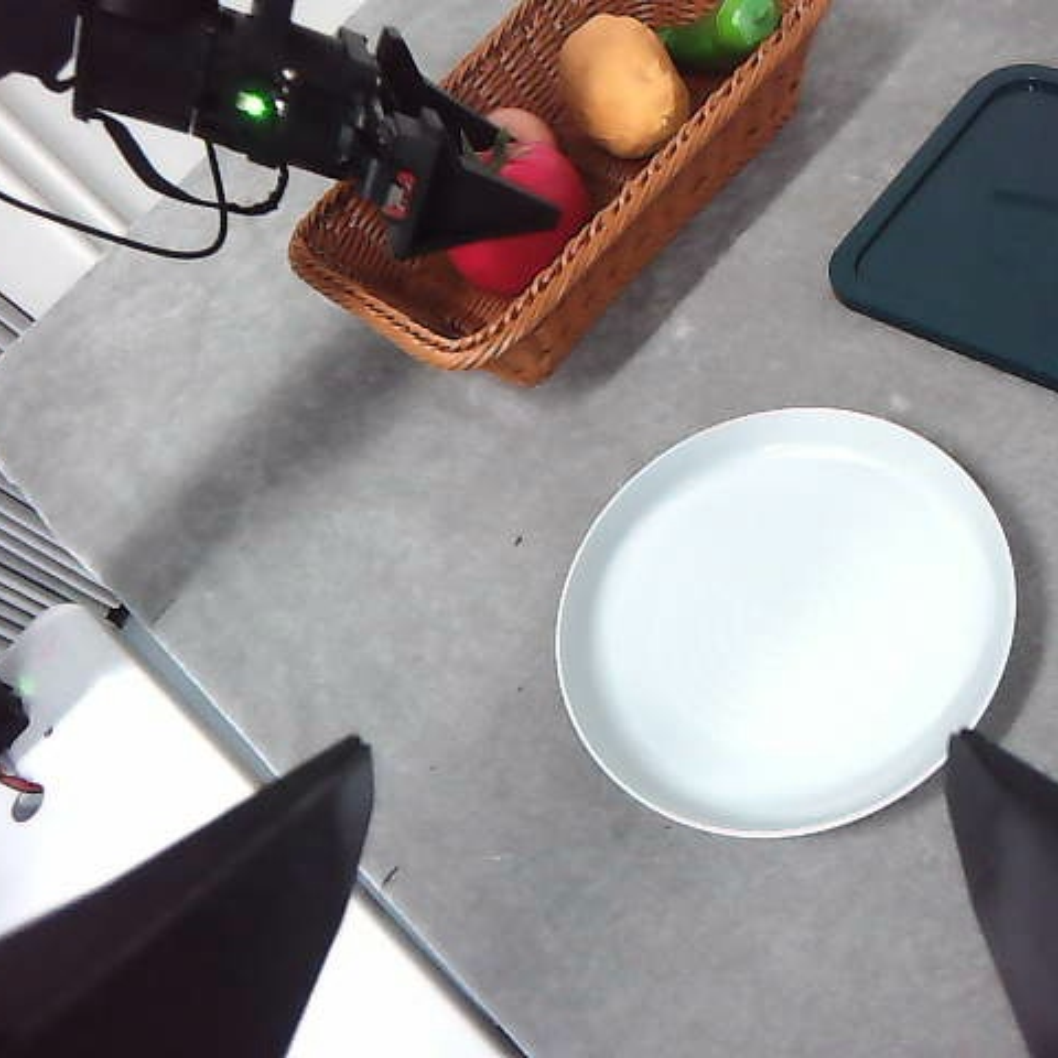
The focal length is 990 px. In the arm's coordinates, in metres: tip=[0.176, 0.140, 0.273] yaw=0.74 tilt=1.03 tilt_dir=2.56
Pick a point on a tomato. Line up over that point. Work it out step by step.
Tomato: pixel (501, 265)
Spot straight below the gripper: (950, 1046)
Offset right in the picture ≈ -0.164 m
Offset up in the picture ≈ 0.363 m
Picture right, in the arm's axes = (cos(yaw), sin(yaw)) = (cos(0.74), sin(0.74)) = (0.738, 0.674)
Picture up, in the arm's axes = (-sin(yaw), cos(yaw)) = (-0.674, 0.738)
Move = offset right × picture right + offset up × picture up = -0.164 × (0.738, 0.674) + 0.363 × (-0.674, 0.738) = (-0.366, 0.157) m
New position = tip + move = (0.176, 0.140) + (-0.366, 0.157) = (-0.190, 0.297) m
Distance to move = √((-0.366)² + 0.157²) = 0.398 m
Lined up before the move (within 0.02 m)? 0.398 ≥ 0.02, so no
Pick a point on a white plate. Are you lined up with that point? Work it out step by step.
White plate: pixel (785, 611)
Spot straight below the gripper: (950, 1046)
Offset right in the picture ≈ -0.038 m
Offset up in the picture ≈ 0.157 m
Picture right, in the arm's axes = (cos(yaw), sin(yaw)) = (cos(0.74), sin(0.74)) = (0.738, 0.674)
Picture up, in the arm's axes = (-sin(yaw), cos(yaw)) = (-0.674, 0.738)
Move = offset right × picture right + offset up × picture up = -0.038 × (0.738, 0.674) + 0.157 × (-0.674, 0.738) = (-0.134, 0.090) m
New position = tip + move = (0.176, 0.140) + (-0.134, 0.090) = (0.042, 0.230) m
Distance to move = √((-0.134)² + 0.090²) = 0.161 m
Lined up (within 0.02 m)? 0.161 ≥ 0.02, so no
